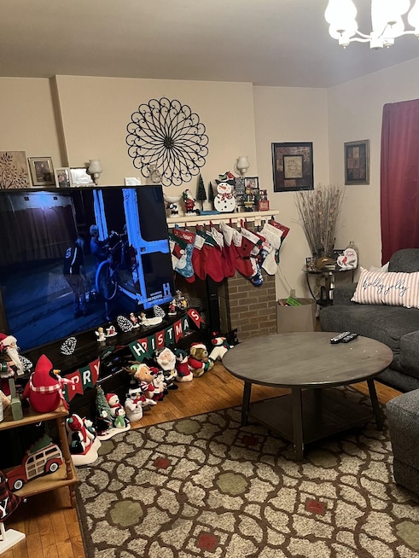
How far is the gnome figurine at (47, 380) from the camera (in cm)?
220.5
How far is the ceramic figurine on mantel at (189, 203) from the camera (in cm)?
430.5
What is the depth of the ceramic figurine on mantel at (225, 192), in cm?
442.6
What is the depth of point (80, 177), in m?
3.682
